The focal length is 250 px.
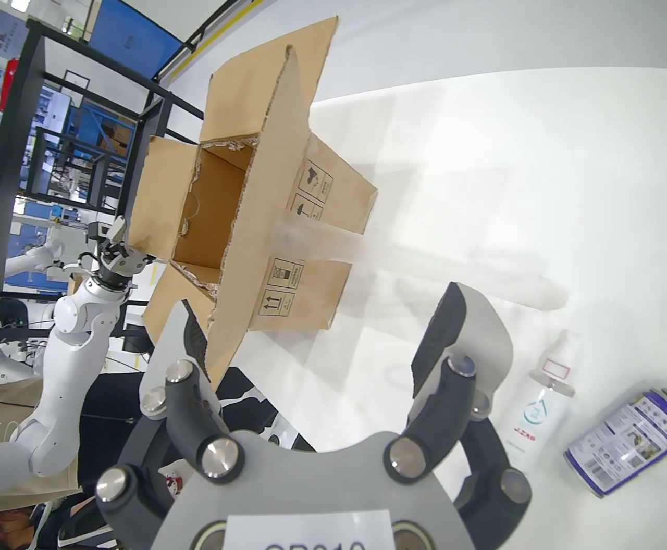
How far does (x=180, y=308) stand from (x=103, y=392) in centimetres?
88.4

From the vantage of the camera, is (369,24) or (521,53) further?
(369,24)

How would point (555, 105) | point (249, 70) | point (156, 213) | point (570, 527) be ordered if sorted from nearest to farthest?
point (570, 527), point (555, 105), point (249, 70), point (156, 213)

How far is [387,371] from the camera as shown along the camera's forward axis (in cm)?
35.3

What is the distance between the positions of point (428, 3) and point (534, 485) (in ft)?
5.613

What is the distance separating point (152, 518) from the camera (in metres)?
0.056

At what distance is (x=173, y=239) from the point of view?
1.562 ft

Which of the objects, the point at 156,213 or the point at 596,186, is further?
the point at 156,213

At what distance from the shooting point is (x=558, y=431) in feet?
0.752

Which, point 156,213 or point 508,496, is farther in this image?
point 156,213

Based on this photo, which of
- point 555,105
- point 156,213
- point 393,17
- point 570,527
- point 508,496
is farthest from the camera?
point 393,17

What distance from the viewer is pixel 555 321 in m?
0.242

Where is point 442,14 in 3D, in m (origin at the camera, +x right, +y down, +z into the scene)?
(0.514, -1.151, 1.013)

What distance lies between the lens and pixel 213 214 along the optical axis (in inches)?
20.08

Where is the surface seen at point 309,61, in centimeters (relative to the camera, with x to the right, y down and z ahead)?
(-1.7, -23.5, 26.7)

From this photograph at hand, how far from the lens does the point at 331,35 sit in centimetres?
25.3

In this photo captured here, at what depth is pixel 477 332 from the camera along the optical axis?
0.262 ft

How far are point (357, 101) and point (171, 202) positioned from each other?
398 mm

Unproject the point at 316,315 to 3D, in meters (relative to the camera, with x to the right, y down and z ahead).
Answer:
(-0.016, 0.064, 0.387)

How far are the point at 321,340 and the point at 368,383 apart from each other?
105 mm

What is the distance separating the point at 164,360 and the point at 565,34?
53.61 inches

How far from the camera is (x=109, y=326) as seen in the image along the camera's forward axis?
534 millimetres

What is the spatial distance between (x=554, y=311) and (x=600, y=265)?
6.0 centimetres
